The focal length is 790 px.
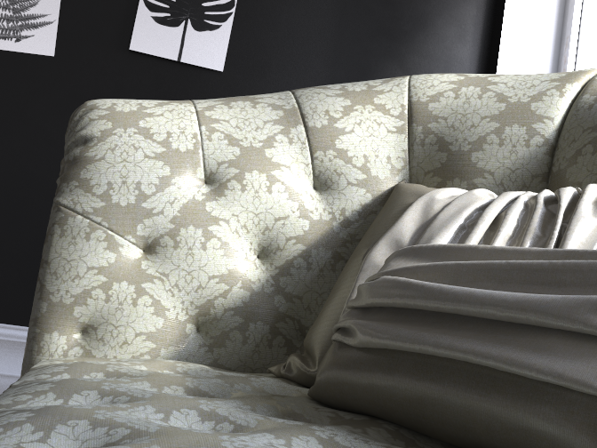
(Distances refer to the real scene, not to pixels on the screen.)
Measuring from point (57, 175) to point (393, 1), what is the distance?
5.54ft

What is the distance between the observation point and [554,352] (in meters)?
0.70

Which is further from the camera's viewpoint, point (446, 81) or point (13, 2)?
point (13, 2)

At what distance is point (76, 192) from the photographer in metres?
1.47

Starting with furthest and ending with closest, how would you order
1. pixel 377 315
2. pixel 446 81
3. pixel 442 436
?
pixel 446 81, pixel 377 315, pixel 442 436

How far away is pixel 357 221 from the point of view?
153cm

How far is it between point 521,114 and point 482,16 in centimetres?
239

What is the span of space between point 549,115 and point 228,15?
7.26ft

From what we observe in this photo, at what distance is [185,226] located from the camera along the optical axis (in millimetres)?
1473

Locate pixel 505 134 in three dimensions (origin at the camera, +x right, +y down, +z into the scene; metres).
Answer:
(0.39, -0.17, 1.50)

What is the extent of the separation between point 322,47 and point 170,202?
87.3 inches

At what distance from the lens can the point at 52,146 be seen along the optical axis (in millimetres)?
3254

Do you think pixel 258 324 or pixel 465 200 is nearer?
pixel 465 200

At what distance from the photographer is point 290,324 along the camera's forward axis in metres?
1.49

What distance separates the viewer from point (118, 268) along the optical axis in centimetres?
144

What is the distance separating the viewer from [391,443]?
822mm

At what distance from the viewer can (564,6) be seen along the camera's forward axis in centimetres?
372

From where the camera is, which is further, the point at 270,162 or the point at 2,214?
the point at 2,214

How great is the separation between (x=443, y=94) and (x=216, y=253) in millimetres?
569

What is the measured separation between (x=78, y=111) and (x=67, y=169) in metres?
0.16

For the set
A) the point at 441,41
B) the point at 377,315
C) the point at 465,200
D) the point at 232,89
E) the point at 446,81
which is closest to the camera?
the point at 377,315

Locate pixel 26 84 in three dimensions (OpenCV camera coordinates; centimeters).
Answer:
(-111, -57, 325)

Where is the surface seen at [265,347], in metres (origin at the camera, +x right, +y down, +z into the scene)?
(-0.06, 0.23, 1.46)
